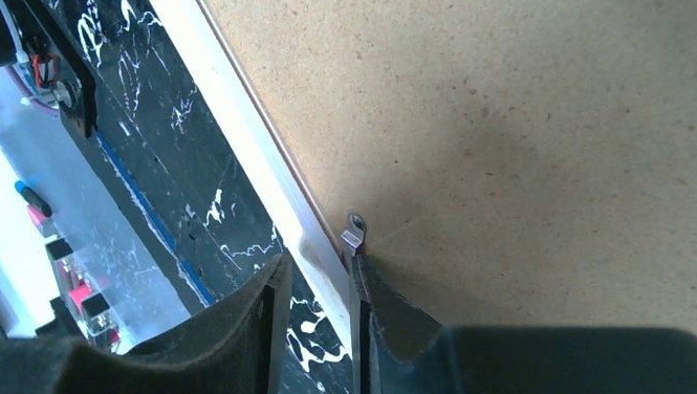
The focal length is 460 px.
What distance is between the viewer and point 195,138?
0.735 feet

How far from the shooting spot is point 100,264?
56.9 centimetres

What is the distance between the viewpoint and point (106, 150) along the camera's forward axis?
1.108ft

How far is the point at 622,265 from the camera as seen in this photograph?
0.314 feet

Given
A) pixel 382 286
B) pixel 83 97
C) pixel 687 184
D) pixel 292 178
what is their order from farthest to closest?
pixel 83 97
pixel 292 178
pixel 382 286
pixel 687 184

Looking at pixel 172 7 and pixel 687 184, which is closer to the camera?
pixel 687 184

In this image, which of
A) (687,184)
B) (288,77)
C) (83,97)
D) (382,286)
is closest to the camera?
(687,184)

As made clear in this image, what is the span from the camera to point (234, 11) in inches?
5.72

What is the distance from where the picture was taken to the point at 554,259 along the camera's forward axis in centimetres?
10.6

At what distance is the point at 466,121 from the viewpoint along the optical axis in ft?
0.350

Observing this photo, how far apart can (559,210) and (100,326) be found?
803mm

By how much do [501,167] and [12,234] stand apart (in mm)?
2174

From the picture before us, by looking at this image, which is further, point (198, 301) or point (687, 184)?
point (198, 301)

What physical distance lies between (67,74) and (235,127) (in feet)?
0.731

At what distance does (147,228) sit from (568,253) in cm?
31.7

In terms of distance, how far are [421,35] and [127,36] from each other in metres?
0.186

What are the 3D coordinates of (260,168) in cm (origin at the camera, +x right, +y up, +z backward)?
(-3.2, 1.0, -16.6)

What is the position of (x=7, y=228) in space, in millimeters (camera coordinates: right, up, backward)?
(-1367, -128, -1779)

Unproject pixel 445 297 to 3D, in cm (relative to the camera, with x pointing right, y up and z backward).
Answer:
(2.9, -3.0, -13.5)

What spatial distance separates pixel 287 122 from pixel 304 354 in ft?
0.459

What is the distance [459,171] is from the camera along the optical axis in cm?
11.4

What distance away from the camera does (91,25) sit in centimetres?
25.9

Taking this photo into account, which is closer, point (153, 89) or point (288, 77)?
point (288, 77)
